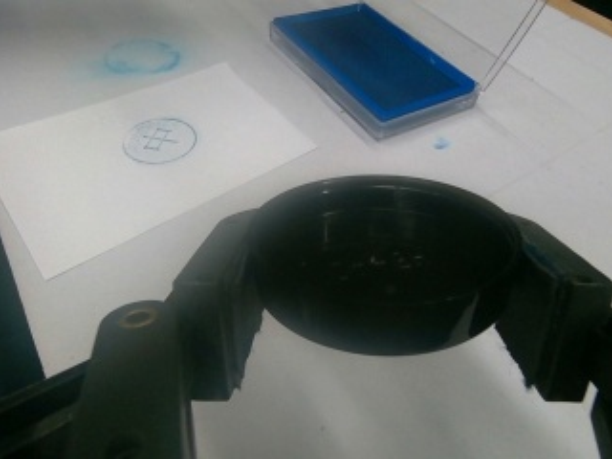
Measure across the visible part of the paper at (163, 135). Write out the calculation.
True size ≈ 14.8 cm
Edges: (9, 211), (253, 92)
Apparent size = √((253 − 9)² + (211 − 92)²) = 271 px
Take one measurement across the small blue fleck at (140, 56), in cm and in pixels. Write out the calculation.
True size ≈ 4.8 cm
Edges: (106, 56), (180, 56)
Apparent size = 180 − 106 = 74 px
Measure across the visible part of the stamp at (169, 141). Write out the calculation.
True size ≈ 3.8 cm
Edges: (125, 141), (196, 141)
Apparent size = 196 − 125 = 71 px
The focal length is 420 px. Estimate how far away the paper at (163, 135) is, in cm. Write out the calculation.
Depth = focal length × true size ÷ apparent size = 420 × 14.8 ÷ 271 = 22.9 cm
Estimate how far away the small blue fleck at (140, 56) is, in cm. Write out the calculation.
Depth = focal length × true size ÷ apparent size = 420 × 4.8 ÷ 74 = 27.2 cm
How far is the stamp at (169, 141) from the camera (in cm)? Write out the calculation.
Depth = focal length × true size ÷ apparent size = 420 × 3.8 ÷ 71 = 22.5 cm
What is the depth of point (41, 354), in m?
0.15
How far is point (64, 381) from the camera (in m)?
0.07
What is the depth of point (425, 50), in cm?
29.8
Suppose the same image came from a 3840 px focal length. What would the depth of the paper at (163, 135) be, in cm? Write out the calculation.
Depth = focal length × true size ÷ apparent size = 3840 × 14.8 ÷ 271 = 209.7 cm
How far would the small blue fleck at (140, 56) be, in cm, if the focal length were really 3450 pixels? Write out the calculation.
Depth = focal length × true size ÷ apparent size = 3450 × 4.8 ÷ 74 = 223.8 cm
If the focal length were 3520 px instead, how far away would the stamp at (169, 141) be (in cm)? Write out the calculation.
Depth = focal length × true size ÷ apparent size = 3520 × 3.8 ÷ 71 = 188.4 cm
